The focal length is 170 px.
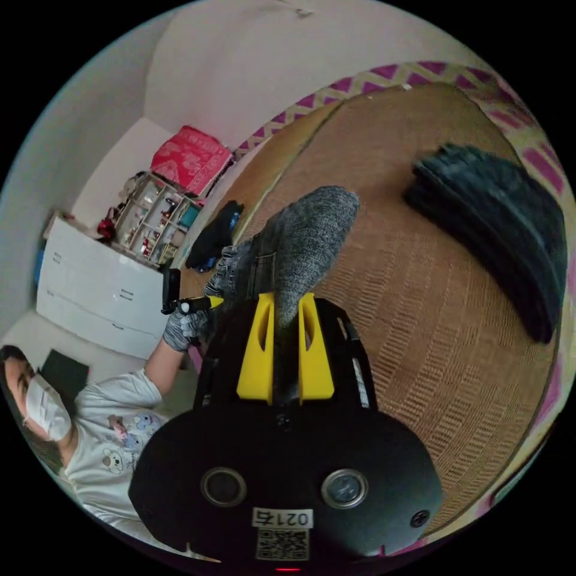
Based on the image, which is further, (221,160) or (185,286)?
(221,160)

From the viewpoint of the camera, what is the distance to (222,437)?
0.130 ft

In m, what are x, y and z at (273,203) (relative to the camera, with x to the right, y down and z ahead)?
(-0.072, -0.391, 0.691)

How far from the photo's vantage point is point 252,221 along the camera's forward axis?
0.748 metres

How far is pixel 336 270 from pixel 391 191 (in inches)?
10.06

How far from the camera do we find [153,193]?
2.174 meters

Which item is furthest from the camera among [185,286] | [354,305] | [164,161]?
[164,161]

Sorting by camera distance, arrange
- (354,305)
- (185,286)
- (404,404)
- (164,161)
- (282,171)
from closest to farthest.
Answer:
1. (404,404)
2. (354,305)
3. (282,171)
4. (185,286)
5. (164,161)

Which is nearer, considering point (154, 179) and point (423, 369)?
point (423, 369)

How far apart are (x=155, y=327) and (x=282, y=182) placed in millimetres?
2878

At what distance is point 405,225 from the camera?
11.35 inches

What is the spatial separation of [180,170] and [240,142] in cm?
108.7

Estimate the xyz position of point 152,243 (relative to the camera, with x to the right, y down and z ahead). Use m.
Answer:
(-2.493, -0.880, 2.423)

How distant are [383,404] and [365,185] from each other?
0.519 m

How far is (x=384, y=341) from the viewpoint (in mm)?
247

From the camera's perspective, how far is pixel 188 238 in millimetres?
2192

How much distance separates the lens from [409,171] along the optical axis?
0.316 meters

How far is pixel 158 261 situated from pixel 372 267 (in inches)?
135.25

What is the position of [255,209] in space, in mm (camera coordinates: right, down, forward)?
(-173, -421, 793)

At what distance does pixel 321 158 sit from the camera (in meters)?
0.620

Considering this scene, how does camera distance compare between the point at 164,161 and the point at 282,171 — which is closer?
the point at 282,171

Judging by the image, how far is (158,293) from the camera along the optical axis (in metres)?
2.239

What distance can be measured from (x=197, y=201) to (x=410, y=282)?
3.341 m
